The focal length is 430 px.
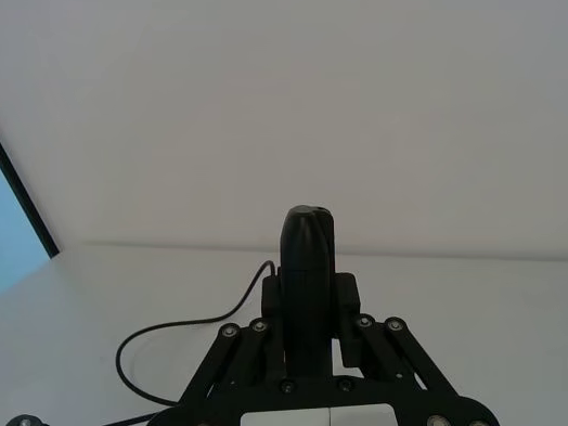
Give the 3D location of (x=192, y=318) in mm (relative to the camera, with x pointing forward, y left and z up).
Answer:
(520, 110, -127)

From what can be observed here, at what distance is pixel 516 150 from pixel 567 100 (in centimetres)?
6.9

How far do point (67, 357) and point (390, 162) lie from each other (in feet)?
1.465

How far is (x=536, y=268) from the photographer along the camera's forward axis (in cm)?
48.2

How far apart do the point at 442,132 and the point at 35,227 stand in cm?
78.4

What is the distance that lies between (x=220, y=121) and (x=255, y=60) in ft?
0.336

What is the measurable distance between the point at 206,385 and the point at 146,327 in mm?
429

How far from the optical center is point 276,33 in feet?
1.608

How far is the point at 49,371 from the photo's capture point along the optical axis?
0.481 m

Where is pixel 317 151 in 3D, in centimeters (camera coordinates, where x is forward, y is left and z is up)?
(55.1, -4.3, 8.0)

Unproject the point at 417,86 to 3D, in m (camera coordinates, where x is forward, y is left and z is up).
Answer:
(0.467, -0.149, 0.142)

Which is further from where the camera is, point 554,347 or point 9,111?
point 9,111

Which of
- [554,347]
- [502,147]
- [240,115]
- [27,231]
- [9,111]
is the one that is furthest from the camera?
[27,231]

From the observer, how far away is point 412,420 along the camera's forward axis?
10.0 centimetres

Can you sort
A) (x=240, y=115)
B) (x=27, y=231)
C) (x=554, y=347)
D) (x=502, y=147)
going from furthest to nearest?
1. (x=27, y=231)
2. (x=240, y=115)
3. (x=502, y=147)
4. (x=554, y=347)

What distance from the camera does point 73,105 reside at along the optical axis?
2.151 ft

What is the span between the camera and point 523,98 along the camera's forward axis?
0.436 meters

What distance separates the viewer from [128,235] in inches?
30.54

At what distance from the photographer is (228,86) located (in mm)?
547

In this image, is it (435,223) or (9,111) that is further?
(9,111)

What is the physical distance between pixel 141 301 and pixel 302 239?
478mm

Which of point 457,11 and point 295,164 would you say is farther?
point 295,164

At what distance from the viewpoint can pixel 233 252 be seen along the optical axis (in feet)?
2.145
